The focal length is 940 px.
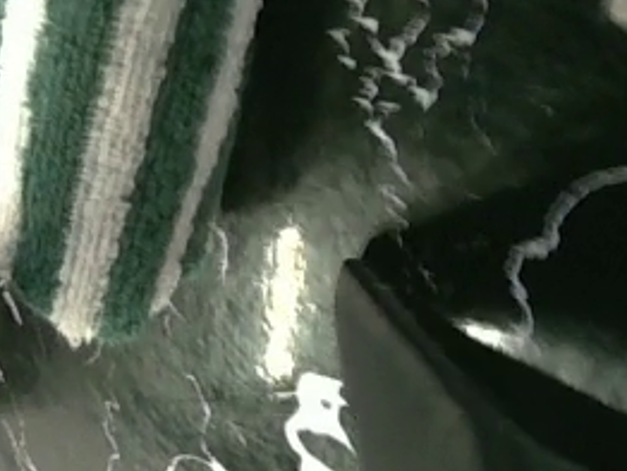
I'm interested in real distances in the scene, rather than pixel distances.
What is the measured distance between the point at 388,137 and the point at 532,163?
0.021 m

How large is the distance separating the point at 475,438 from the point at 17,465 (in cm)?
26.0

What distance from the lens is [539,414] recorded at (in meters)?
0.089

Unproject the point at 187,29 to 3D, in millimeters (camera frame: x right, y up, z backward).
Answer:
(-16, 26, -117)

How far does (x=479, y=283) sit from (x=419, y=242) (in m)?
0.010

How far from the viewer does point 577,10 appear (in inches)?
4.22

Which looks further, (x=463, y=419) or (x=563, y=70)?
(x=563, y=70)

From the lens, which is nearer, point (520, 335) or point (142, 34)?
point (142, 34)

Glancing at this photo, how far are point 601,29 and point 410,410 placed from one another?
0.154ft

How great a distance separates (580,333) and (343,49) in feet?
0.162

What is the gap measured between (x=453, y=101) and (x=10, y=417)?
0.217 metres

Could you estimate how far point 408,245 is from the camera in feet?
0.469

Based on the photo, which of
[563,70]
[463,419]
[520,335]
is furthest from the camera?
[520,335]

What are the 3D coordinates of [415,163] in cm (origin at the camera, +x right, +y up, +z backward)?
(1.4, 1.0, -13.4)

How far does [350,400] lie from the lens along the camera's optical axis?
14.3 cm

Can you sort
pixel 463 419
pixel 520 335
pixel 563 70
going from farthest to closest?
1. pixel 520 335
2. pixel 563 70
3. pixel 463 419

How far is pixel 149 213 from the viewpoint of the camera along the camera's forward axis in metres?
0.137

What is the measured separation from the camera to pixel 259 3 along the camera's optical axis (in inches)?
5.29

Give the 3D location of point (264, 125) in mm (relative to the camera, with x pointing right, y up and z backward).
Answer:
(-8, 17, -148)

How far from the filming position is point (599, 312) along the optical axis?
0.128 meters

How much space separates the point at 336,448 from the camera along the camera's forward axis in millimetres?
184

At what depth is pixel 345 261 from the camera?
14.8 centimetres
